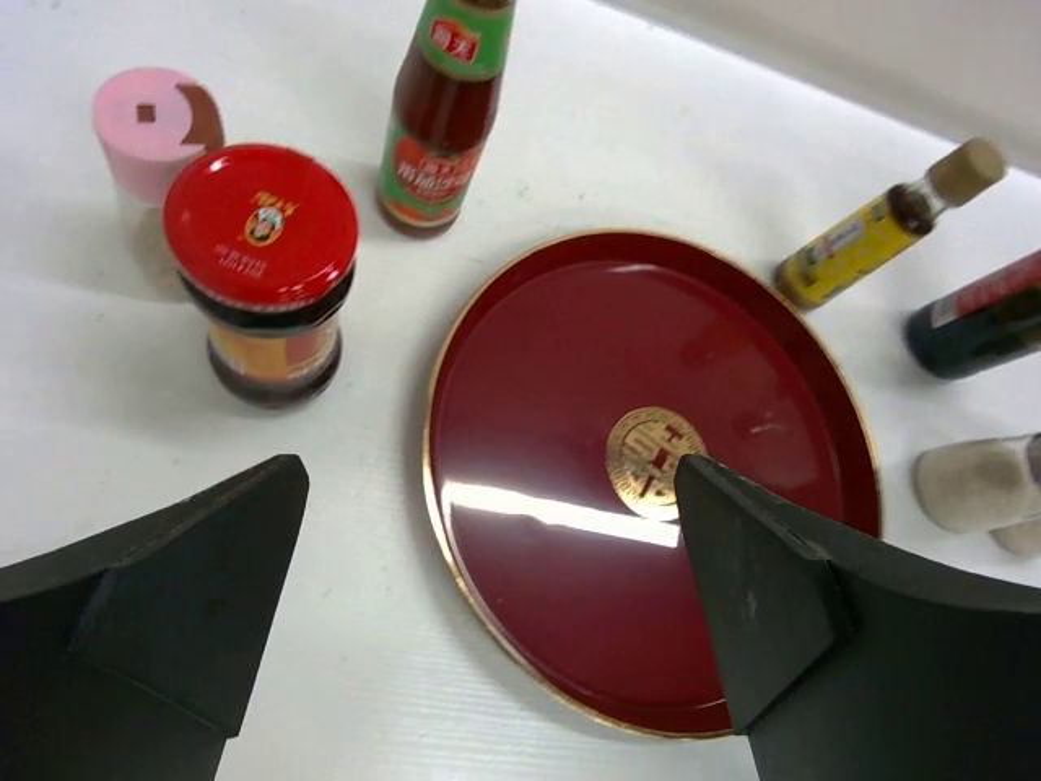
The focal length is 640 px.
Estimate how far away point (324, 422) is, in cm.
34.2
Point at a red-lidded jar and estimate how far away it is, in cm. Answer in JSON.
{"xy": [262, 223], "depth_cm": 22.4}
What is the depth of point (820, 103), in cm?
56.4
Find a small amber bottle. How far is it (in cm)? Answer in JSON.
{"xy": [901, 215], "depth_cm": 38.3}
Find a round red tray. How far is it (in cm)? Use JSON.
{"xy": [615, 353], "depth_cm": 40.8}
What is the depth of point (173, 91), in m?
0.259
